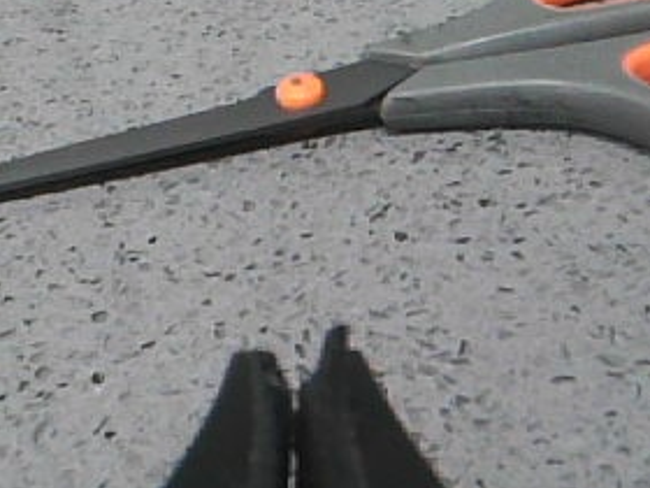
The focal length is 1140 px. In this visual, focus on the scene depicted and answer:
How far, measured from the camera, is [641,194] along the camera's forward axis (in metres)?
0.207

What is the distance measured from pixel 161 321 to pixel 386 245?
0.041m

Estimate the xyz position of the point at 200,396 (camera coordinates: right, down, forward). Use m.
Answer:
(-0.019, 0.023, 0.180)

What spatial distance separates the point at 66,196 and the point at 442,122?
7.5cm

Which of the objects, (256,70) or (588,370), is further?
(256,70)

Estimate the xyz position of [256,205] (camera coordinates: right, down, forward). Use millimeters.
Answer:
(-13, -7, 213)

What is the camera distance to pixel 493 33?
0.762ft

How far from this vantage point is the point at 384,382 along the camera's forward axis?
17.9 centimetres

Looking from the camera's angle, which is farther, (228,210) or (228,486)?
(228,210)

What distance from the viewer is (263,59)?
25.2 centimetres

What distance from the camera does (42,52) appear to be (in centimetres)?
26.2

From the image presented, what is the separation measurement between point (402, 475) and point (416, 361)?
0.091 m

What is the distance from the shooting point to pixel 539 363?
7.04 inches

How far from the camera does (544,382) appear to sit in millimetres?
176

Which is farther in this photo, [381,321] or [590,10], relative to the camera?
[590,10]

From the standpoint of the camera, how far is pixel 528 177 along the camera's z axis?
0.214 metres

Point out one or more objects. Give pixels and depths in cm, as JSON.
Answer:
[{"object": "scissors", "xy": [481, 73], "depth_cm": 22.3}]

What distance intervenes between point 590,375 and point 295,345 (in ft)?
0.149
